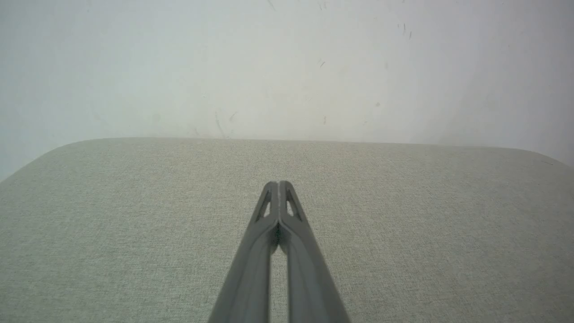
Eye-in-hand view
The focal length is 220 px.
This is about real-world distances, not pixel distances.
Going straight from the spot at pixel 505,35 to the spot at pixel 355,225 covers 59 cm.
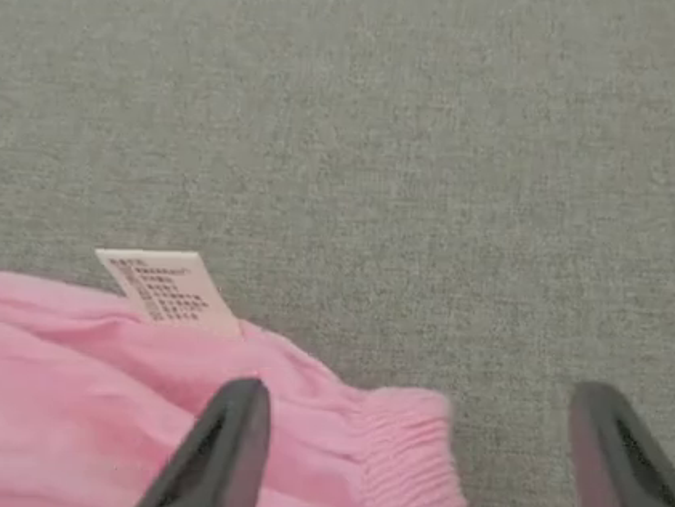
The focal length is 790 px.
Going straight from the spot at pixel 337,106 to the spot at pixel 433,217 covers 6 cm.
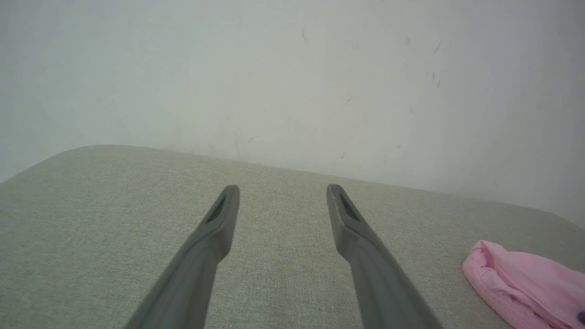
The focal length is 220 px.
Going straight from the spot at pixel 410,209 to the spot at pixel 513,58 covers 40 cm.
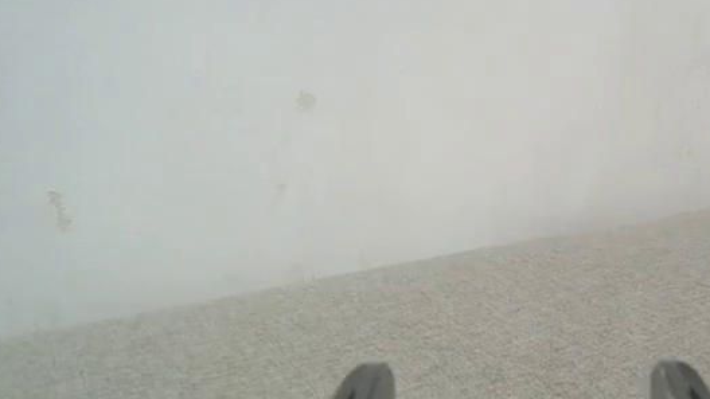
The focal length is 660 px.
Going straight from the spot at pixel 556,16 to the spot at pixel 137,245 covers 28 cm.
